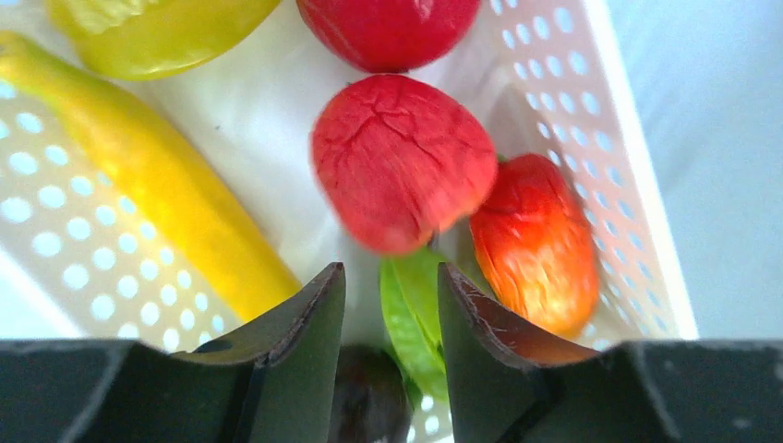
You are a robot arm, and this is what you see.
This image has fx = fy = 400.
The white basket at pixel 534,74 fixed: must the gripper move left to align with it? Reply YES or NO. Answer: NO
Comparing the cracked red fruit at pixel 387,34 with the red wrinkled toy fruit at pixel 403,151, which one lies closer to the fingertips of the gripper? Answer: the red wrinkled toy fruit
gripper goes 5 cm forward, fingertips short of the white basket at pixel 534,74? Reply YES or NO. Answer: YES
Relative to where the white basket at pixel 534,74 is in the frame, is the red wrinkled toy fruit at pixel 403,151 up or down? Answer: down
